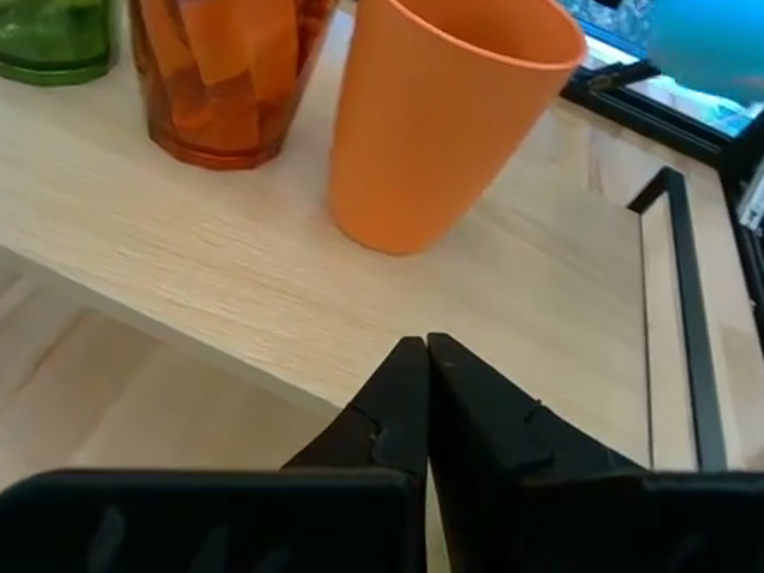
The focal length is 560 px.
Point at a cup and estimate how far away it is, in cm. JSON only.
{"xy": [502, 64], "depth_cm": 15.9}
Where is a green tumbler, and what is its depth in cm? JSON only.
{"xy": [36, 0], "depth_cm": 21.7}
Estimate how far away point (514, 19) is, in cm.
20.9
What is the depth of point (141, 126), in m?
0.248
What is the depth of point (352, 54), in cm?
19.0
